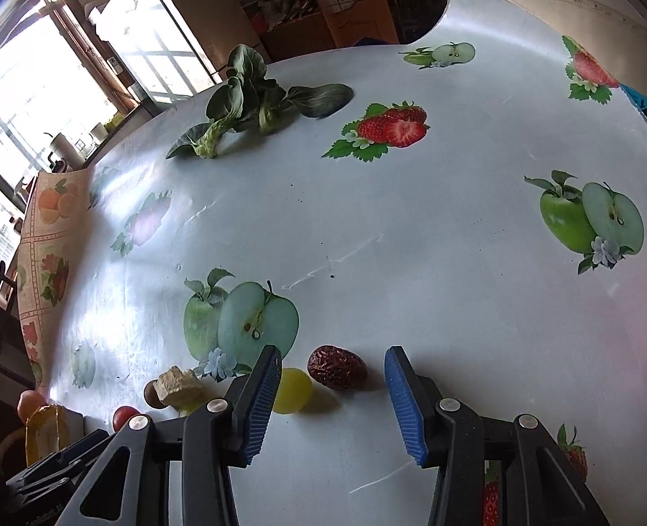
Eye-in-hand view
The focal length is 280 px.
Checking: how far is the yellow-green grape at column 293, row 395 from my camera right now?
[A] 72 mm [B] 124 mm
[B]
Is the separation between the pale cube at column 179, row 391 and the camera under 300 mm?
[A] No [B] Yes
[B]
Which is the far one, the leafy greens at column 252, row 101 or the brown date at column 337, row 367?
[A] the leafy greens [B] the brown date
[A]
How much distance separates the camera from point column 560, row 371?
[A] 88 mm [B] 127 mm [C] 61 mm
[A]
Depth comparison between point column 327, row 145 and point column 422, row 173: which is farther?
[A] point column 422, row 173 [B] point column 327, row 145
[B]
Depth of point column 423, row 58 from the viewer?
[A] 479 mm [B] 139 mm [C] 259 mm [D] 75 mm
[C]
